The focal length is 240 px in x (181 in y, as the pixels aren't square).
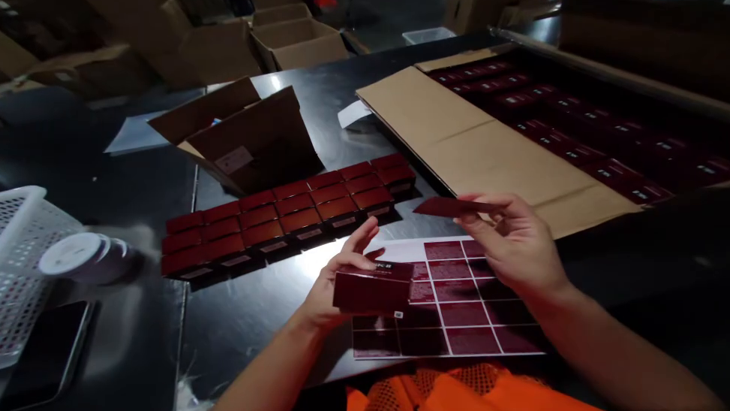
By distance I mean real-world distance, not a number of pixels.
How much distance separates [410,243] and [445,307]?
0.425 ft

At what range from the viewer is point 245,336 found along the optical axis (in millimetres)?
314

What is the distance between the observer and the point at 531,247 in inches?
7.86

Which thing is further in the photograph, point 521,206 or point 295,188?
point 295,188

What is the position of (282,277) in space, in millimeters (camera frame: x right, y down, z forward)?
(-134, 154, 371)

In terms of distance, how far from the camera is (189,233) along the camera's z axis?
1.228 ft

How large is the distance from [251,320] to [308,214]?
8.90 inches

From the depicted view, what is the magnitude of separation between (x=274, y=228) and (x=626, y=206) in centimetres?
47.5

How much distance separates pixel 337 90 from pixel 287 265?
0.735 m

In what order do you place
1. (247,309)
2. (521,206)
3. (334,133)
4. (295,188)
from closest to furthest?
(521,206), (247,309), (295,188), (334,133)

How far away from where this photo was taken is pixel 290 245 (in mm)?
392

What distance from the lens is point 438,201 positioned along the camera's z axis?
0.217 m

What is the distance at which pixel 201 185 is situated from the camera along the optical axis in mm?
540

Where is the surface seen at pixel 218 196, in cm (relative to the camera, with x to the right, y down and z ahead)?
(-32.8, -2.8, 51.8)

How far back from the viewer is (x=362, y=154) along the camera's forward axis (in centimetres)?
58.6

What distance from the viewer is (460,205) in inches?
8.49

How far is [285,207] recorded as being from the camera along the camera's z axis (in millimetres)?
396

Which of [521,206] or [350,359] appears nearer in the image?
[521,206]

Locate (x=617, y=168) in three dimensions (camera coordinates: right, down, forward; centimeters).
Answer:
(42.4, -8.2, 42.1)

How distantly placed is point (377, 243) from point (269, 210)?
0.647 ft

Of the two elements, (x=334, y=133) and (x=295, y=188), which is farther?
(x=334, y=133)

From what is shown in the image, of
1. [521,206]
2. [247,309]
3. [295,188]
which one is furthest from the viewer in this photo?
[295,188]

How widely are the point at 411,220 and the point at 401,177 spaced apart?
105mm
